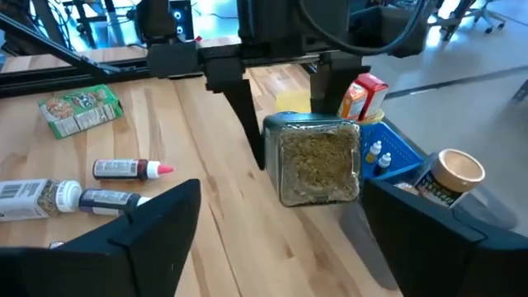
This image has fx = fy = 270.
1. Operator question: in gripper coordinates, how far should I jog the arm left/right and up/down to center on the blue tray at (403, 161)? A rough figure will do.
24 centimetres right, 13 centimetres down.
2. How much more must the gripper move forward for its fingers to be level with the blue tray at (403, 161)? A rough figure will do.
34 centimetres.
